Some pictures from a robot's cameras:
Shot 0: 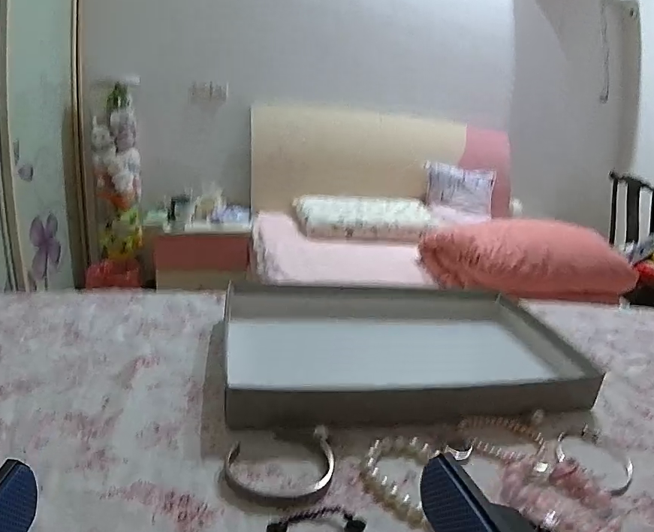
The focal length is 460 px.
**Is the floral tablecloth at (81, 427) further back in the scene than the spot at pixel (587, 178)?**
no

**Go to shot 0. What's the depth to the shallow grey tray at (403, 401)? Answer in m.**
approximately 0.307 m

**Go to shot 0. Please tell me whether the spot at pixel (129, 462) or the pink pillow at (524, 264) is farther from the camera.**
the pink pillow at (524, 264)

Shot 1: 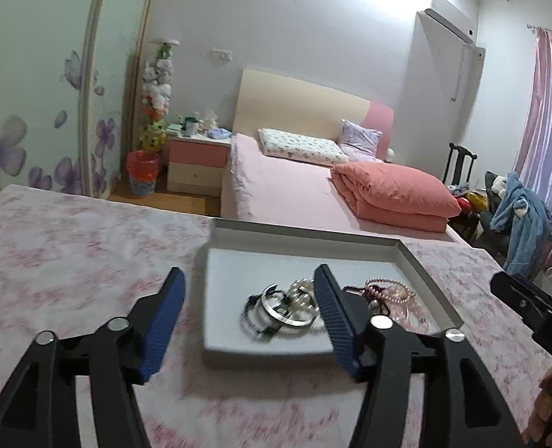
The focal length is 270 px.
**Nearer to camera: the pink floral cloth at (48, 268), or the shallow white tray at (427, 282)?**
the pink floral cloth

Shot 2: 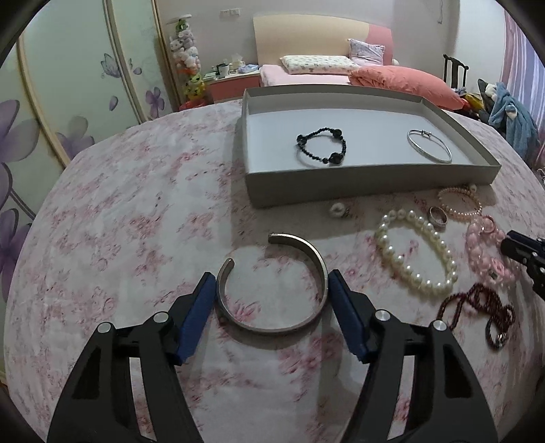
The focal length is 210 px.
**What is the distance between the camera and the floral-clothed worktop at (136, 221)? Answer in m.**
approximately 0.163 m

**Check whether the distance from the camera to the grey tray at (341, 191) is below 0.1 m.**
no

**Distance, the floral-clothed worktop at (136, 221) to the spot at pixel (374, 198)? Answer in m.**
approximately 0.208 m

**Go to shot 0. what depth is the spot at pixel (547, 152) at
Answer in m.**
approximately 2.641 m

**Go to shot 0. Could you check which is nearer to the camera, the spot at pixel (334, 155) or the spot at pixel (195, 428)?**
the spot at pixel (195, 428)

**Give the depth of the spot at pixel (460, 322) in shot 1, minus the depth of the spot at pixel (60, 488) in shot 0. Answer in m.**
0.067 m

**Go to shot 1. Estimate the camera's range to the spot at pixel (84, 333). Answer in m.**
approximately 0.185 m

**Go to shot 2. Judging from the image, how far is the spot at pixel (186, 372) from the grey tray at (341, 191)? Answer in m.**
approximately 0.162 m

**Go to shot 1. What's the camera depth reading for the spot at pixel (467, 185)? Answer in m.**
approximately 2.141 m

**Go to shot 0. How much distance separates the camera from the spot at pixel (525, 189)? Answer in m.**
approximately 2.668 m

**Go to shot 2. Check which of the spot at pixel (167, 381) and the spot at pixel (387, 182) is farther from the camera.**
the spot at pixel (387, 182)

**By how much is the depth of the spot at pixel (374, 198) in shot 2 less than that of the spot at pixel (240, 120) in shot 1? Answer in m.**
1.858 m

